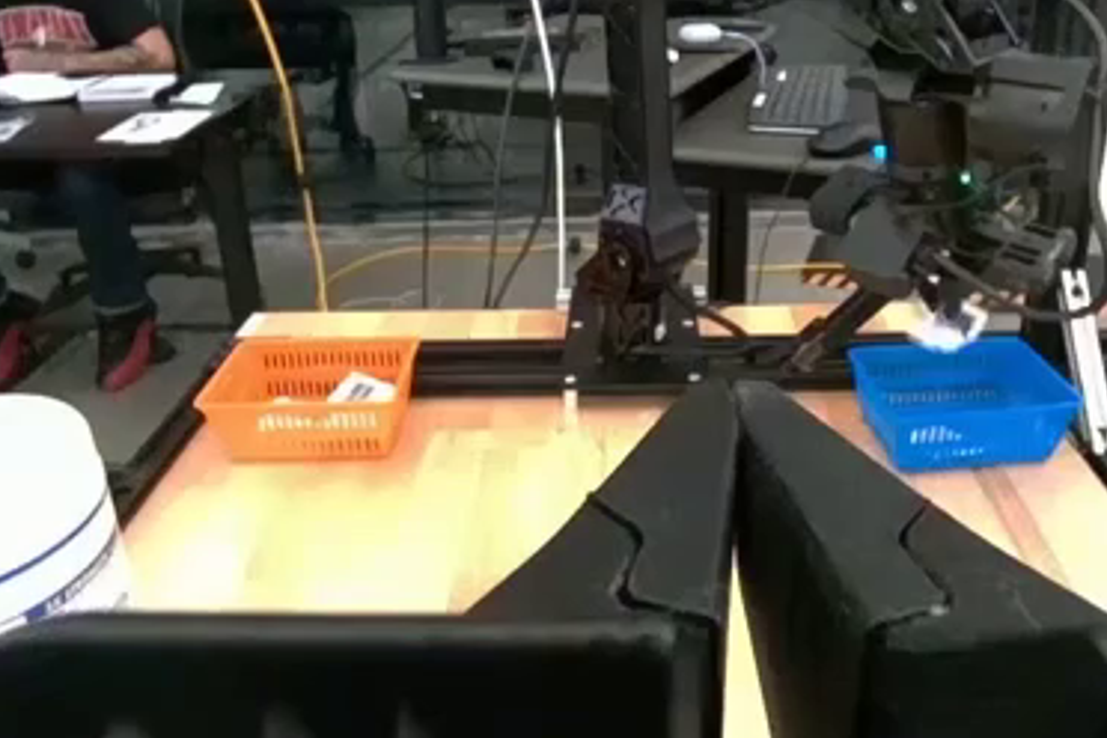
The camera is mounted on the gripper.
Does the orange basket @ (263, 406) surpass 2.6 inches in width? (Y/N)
Y

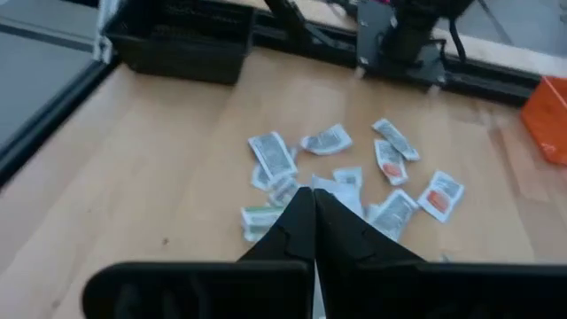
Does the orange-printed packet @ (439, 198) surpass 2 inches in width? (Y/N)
N

